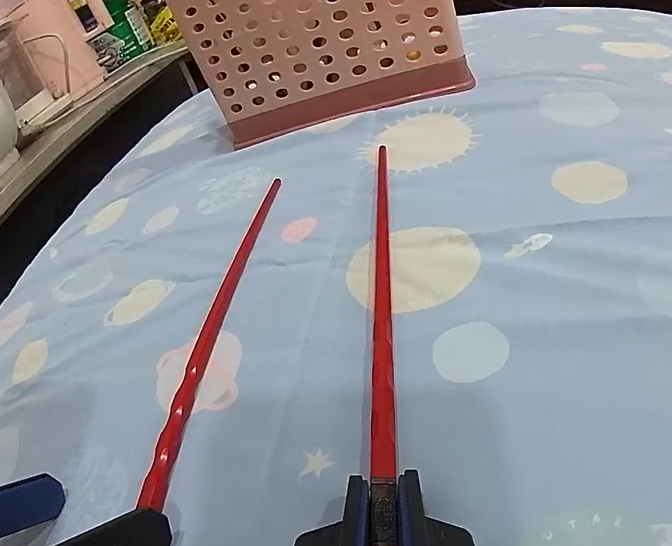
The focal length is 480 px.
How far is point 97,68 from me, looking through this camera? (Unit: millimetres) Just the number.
778
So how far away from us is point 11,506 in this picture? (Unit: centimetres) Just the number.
13.8
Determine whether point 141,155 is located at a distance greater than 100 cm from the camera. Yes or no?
no
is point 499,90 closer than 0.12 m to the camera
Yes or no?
no
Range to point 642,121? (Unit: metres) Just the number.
0.223
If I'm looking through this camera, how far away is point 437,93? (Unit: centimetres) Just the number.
31.5
